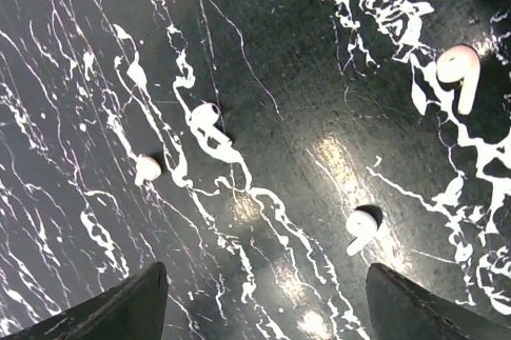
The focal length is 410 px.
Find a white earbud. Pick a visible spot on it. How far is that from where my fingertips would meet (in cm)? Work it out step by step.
Where the fingertips would meet: at (263, 273), depth ≈ 14.9 cm
White earbud: at (457, 64), depth ≈ 19.2 cm
Ahead = object depth - fingertip depth = 19.2 - 14.9 = 4.3 cm
Right of the fingertips ≈ 9.0 cm
Down from the fingertips ≈ -9.2 cm
Total distance = sqrt(ahead^2 + right^2 + down^2) = sqrt(4.3^2 + 9.0^2 + (-9.2)^2) = 13.6 cm
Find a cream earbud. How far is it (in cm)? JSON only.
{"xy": [204, 117], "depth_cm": 26.7}
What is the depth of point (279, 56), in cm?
23.8
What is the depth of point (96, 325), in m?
0.09
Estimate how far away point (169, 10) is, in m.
0.26
